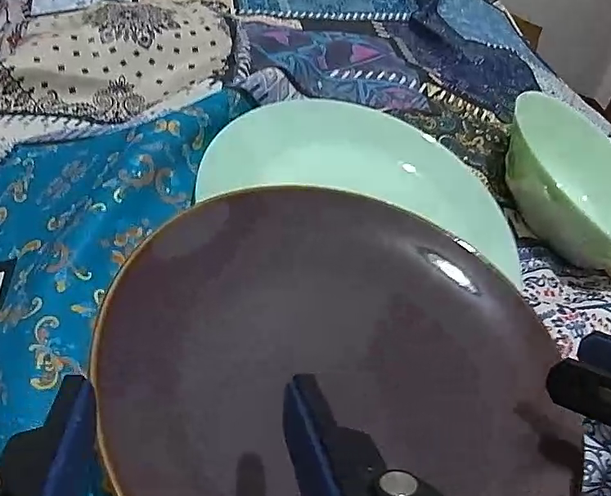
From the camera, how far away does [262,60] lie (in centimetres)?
43.2

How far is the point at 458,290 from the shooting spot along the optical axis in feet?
0.750

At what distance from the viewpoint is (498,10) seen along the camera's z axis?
761 millimetres

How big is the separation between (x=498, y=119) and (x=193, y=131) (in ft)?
1.074

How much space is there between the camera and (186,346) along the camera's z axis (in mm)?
161

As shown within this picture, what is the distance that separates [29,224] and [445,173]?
0.835 feet

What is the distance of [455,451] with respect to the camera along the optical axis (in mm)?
174

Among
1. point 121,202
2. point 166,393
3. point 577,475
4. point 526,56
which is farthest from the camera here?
point 526,56

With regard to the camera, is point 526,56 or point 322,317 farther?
point 526,56

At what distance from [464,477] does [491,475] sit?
13 mm

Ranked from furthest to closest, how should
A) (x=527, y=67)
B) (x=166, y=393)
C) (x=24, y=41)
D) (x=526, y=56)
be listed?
1. (x=526, y=56)
2. (x=527, y=67)
3. (x=24, y=41)
4. (x=166, y=393)

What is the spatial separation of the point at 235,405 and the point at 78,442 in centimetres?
7.3

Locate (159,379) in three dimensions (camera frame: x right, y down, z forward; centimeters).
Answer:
(-4.5, 4.1, 14.8)

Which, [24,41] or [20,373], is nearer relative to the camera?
[20,373]

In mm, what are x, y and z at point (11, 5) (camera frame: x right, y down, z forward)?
(-423, -379, 600)

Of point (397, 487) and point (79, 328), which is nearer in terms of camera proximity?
point (397, 487)

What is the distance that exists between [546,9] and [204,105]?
2.055 m

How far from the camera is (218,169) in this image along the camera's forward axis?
0.838ft

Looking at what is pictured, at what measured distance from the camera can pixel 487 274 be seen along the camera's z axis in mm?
233

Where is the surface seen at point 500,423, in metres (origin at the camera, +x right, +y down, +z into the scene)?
(0.083, 0.069, 0.187)

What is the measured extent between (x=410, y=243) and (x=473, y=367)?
6.5cm

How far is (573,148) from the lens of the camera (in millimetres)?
356

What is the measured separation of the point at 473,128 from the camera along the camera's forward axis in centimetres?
35.8
